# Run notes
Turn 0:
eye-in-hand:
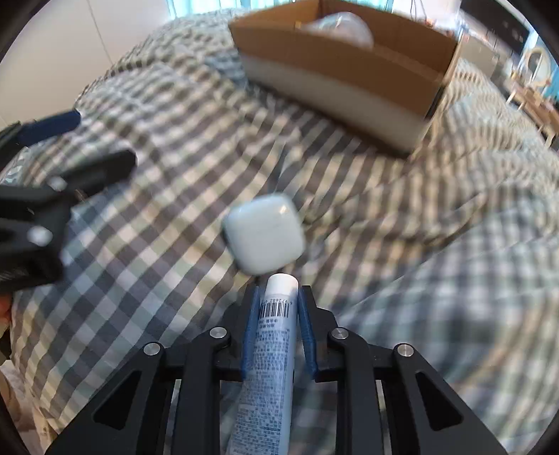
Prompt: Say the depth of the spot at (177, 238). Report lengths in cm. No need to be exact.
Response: Depth: 13cm.

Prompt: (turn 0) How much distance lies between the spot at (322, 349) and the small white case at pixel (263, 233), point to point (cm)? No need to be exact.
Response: Roughly 9cm in a straight line.

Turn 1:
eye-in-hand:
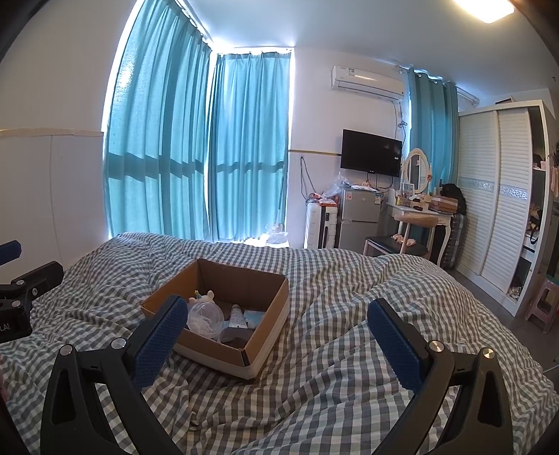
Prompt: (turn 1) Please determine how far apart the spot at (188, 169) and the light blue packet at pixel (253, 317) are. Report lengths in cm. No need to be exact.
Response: Somewhere around 184cm.

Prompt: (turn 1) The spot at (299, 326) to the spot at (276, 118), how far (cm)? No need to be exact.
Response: Looks like 239cm.

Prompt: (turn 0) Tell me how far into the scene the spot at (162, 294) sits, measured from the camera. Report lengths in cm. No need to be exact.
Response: Looks like 11cm.

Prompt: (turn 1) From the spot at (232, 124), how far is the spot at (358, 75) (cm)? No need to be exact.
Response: The distance is about 156cm.

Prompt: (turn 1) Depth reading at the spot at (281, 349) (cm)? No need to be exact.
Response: I'd say 37cm.

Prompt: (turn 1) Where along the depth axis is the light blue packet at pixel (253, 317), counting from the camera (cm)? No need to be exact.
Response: About 41cm.

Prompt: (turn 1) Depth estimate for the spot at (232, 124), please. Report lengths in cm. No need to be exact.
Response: 233cm or so.

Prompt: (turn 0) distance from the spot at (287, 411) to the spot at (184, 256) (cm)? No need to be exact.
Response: It's about 11cm.

